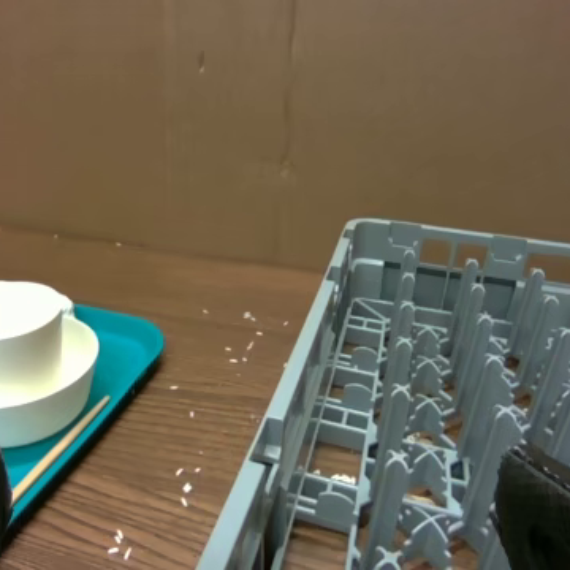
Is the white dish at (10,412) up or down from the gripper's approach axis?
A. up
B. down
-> B.
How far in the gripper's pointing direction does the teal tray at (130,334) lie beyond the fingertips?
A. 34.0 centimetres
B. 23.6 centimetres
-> A.
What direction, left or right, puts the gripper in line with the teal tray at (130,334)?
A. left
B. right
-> A.
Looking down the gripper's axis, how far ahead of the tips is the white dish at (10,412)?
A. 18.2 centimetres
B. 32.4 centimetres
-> A.
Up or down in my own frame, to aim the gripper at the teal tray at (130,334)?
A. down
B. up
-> A.
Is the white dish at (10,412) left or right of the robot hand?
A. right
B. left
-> B.
